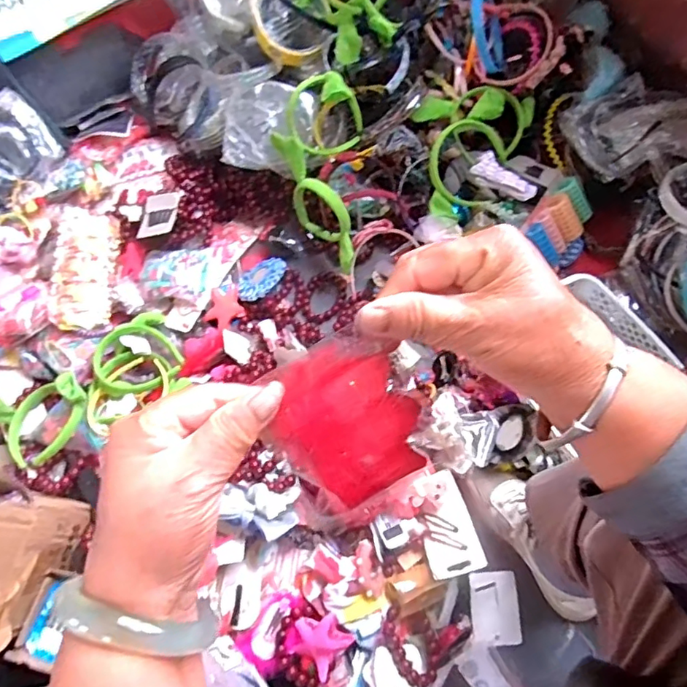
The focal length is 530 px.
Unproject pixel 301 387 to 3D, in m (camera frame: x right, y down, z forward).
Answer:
(-0.020, 0.021, 0.256)

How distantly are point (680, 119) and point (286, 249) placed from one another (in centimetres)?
66.2

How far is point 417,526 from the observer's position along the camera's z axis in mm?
696

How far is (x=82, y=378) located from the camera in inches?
32.13

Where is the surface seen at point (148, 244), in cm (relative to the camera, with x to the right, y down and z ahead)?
(-34.5, -17.5, 93.1)

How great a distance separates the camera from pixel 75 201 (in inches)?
37.08

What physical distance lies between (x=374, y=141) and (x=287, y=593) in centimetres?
69.0

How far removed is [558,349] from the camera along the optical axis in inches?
9.10

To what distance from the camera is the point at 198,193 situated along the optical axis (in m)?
0.94

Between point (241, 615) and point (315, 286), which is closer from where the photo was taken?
point (241, 615)

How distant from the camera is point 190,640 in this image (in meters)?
0.23

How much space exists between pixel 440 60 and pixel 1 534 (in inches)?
37.07

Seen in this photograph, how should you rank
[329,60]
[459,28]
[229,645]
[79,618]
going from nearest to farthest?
[79,618], [229,645], [329,60], [459,28]

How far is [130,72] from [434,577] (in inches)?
41.28

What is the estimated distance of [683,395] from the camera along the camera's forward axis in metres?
0.23

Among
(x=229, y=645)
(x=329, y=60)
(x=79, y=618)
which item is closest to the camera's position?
(x=79, y=618)

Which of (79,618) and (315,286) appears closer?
(79,618)

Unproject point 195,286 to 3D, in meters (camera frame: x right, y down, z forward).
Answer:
(-0.249, -0.095, 0.886)

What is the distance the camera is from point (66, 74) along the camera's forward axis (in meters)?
1.00

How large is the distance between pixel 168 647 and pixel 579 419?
208 millimetres

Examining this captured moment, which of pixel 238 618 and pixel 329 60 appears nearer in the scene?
pixel 238 618

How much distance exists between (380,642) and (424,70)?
889 mm

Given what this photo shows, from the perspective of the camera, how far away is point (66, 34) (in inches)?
37.71
